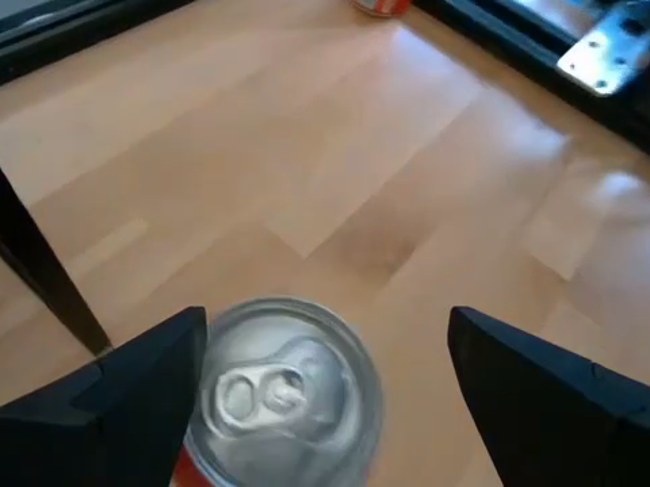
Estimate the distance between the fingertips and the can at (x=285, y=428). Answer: I estimate 1.1 inches.
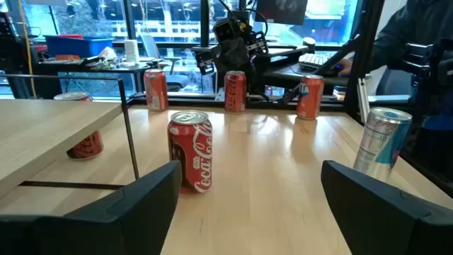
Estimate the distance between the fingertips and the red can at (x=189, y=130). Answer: I estimate 8.4 inches.
